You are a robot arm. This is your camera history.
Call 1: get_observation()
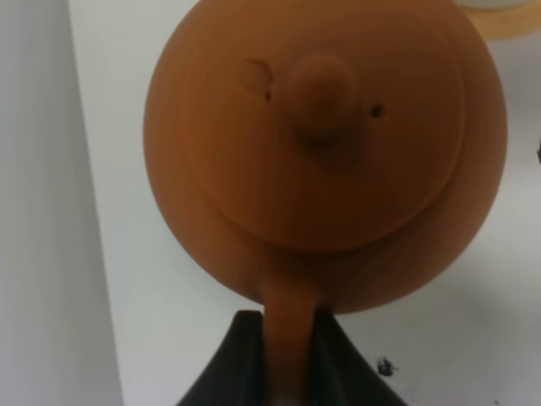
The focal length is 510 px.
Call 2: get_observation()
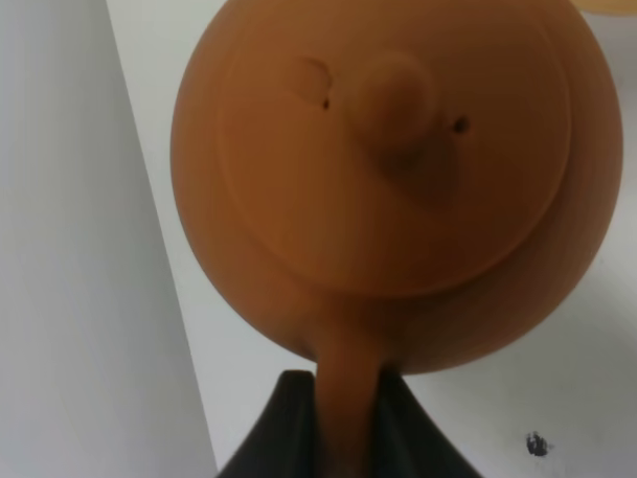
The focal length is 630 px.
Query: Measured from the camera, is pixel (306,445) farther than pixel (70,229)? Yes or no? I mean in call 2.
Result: no
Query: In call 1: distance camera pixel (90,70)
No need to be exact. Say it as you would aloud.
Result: three hundred fifty-four millimetres
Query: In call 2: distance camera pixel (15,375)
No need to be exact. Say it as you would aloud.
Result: three hundred ninety-three millimetres
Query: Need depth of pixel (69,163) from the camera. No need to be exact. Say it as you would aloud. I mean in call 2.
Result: four hundred twenty-five millimetres
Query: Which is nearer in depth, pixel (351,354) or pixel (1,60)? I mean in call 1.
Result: pixel (351,354)
